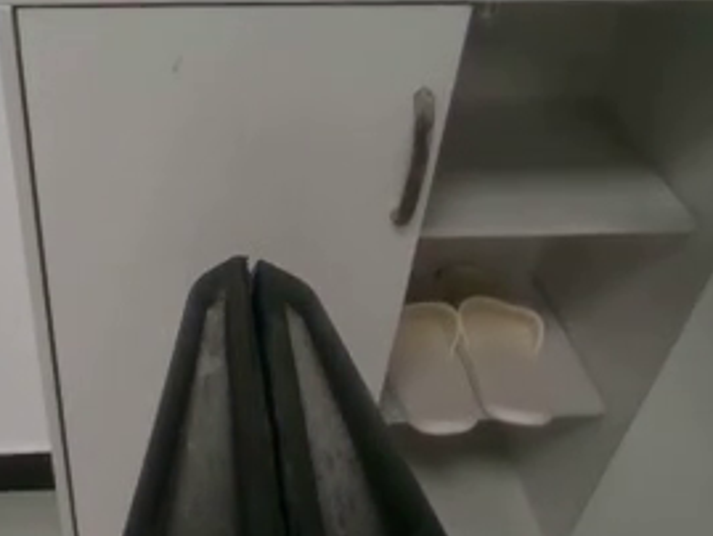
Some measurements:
The range from the camera to point [125, 248] is 611 millimetres.
Relative to the camera, point [565, 120] sits at a depth of 950 millimetres.
The depth of point [555, 192] is 843 millimetres.
